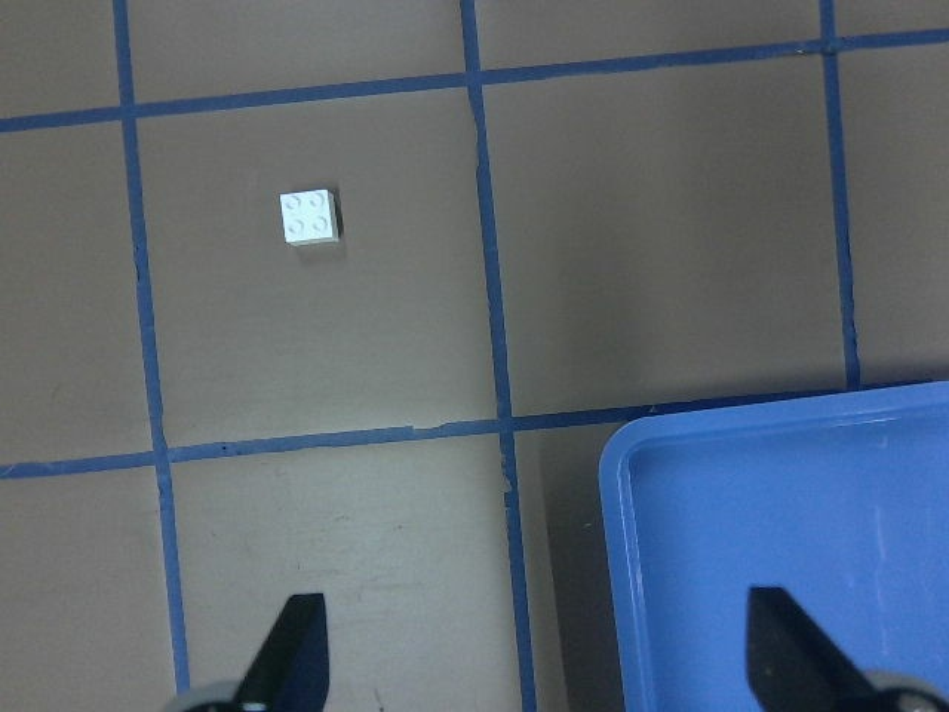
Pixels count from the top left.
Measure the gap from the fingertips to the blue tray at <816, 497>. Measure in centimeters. 38.3 cm
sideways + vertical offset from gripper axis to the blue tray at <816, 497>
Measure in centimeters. Right 21.7 cm; down 7.3 cm
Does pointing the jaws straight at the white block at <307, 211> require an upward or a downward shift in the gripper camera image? Up
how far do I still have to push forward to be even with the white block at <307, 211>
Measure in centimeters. 30.9 cm
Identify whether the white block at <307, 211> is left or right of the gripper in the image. Left
